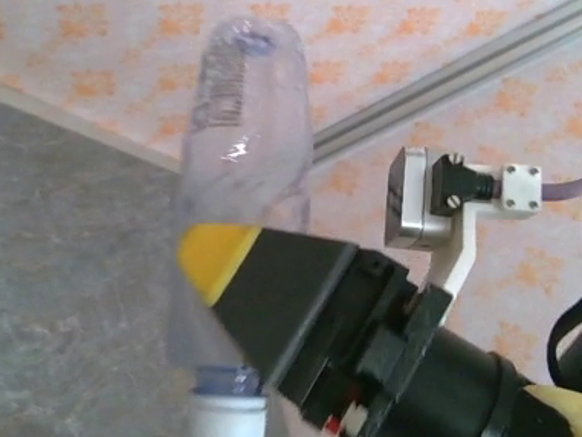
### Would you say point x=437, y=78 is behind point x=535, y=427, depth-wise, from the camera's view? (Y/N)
Y

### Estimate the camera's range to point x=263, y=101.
25.9 cm

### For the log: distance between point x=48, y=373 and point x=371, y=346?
35.7 cm

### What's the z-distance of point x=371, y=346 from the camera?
20.9 cm

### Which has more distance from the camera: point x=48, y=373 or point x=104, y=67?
point x=104, y=67

